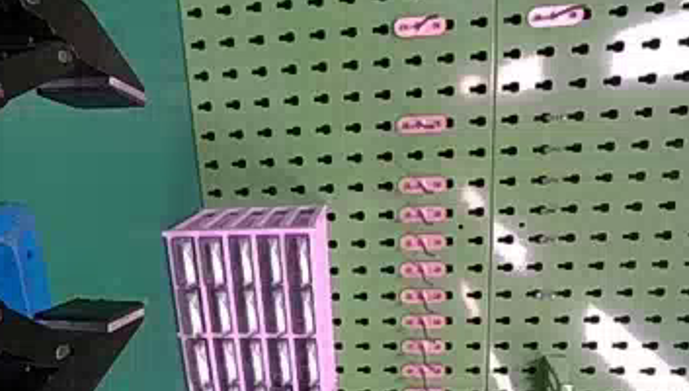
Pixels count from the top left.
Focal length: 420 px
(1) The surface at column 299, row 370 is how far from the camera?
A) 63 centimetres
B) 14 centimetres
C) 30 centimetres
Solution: A
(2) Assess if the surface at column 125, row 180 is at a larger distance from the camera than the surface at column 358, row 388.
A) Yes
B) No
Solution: B
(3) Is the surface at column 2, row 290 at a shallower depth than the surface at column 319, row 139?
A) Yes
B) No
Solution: A
